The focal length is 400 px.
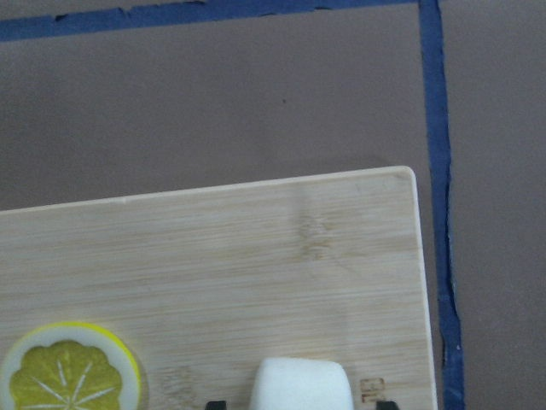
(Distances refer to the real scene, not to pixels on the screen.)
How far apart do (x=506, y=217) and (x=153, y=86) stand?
16.0cm

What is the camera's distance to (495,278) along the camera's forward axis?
16.8 centimetres

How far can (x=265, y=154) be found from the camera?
0.17 meters

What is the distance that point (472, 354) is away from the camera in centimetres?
16.9

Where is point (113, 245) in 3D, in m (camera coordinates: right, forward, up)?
(-0.064, 0.159, -0.015)

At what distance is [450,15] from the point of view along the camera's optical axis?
16.6 cm

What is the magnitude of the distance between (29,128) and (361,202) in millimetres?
145

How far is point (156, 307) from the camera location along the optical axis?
0.16 m

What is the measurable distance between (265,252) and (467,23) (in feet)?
0.42

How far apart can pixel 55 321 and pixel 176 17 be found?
13.6cm

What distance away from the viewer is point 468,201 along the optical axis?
16.8 centimetres

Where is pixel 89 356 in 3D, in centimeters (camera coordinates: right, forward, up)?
(-7.3, 15.7, -5.9)

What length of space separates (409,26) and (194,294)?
0.14m

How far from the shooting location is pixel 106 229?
0.521 ft

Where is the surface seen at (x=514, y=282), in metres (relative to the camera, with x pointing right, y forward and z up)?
(0.102, 0.168, -0.032)

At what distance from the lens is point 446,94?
16.7 cm

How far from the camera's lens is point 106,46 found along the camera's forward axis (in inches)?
6.76

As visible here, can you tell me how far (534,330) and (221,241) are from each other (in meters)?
0.14
